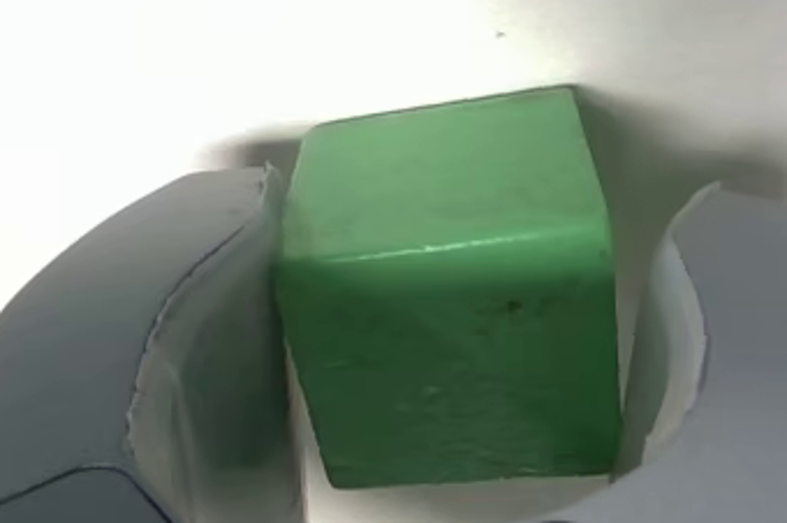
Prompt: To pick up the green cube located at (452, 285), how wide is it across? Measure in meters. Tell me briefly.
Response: The span of the green cube located at (452, 285) from edge to edge is 0.039 m.

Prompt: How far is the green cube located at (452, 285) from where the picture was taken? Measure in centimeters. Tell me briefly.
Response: In this image, the depth of the green cube located at (452, 285) is roughly 10.6 cm.

